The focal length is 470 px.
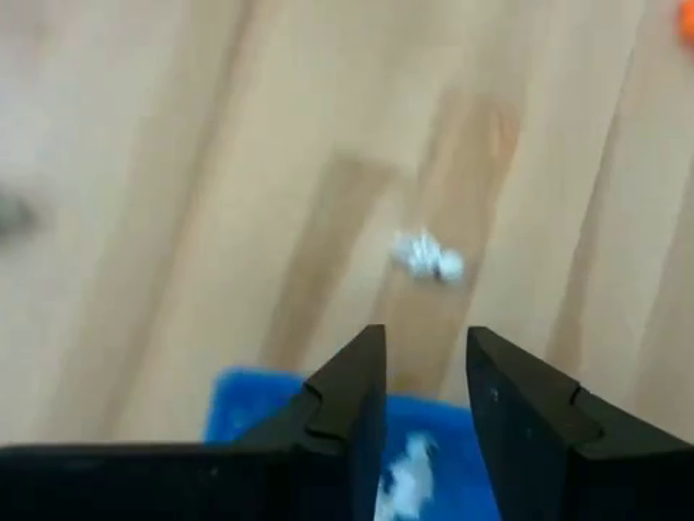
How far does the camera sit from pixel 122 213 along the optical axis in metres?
0.224

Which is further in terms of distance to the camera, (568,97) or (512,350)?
(568,97)

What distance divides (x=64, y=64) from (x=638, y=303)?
0.974ft

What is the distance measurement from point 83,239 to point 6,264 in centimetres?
3.5

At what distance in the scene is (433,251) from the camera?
21.2 centimetres

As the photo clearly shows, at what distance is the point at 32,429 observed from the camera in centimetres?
21.9

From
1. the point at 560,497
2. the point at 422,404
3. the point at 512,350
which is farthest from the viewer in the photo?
the point at 422,404

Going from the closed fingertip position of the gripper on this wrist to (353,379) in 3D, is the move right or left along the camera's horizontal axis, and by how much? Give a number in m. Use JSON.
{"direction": "left", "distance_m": 0.018}

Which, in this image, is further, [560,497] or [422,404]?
[422,404]

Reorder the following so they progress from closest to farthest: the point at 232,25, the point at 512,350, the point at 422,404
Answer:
the point at 512,350
the point at 422,404
the point at 232,25

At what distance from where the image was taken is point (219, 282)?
222 mm

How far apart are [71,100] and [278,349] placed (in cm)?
14.9

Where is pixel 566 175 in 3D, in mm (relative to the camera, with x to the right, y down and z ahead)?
(109, -42, 223)

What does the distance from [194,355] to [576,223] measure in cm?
19.3

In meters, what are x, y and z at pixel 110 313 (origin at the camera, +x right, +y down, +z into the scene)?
(-0.107, 0.024, 0.222)

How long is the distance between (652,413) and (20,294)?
0.304m

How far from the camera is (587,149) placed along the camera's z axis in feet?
0.735

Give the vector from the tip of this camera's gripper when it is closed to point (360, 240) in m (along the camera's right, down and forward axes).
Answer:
(-0.012, -0.029, 0.115)

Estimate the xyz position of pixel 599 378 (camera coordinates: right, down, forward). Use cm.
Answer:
(12.4, 5.8, 21.8)

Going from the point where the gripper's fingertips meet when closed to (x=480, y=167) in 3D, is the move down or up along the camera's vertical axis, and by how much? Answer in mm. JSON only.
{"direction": "up", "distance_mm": 66}

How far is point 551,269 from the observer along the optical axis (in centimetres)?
22.1

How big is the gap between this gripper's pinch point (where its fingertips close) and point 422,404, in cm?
11.0

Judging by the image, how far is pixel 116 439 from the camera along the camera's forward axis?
219 mm

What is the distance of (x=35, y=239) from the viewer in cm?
22.3

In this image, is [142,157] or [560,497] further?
[142,157]

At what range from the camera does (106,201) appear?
0.735 ft

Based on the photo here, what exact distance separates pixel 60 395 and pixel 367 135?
0.184 meters
